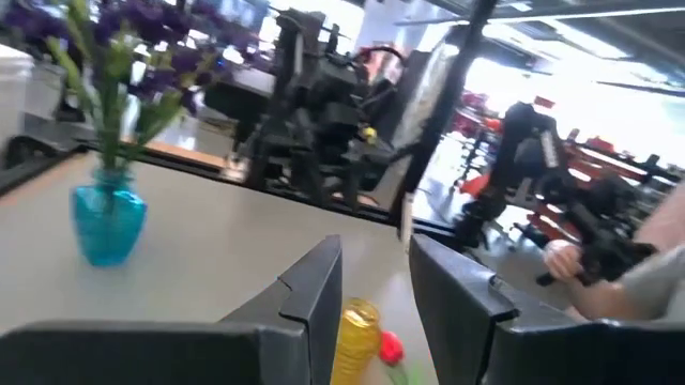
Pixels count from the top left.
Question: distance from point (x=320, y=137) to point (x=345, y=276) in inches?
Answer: The segment joining point (x=320, y=137) and point (x=345, y=276) has a length of 10.7 inches.

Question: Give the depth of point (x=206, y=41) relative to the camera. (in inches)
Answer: Along the camera's viewing axis, point (x=206, y=41) is 15.0 inches out.

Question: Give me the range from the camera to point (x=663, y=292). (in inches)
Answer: Point (x=663, y=292) sits 23.1 inches from the camera.

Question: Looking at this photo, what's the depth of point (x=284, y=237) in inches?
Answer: The range from the camera to point (x=284, y=237) is 26.4 inches.

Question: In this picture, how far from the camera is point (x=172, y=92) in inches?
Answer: Point (x=172, y=92) appears at a camera distance of 15.6 inches.

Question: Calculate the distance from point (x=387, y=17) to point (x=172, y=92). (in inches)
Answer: The distance separating point (x=387, y=17) and point (x=172, y=92) is roughly 195.0 inches.

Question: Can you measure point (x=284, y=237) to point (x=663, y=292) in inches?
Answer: Taking depth into account, point (x=284, y=237) and point (x=663, y=292) are 26.5 inches apart.

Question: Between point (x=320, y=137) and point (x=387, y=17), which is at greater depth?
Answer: From the camera's viewpoint, the farther of point (x=320, y=137) and point (x=387, y=17) is point (x=387, y=17).

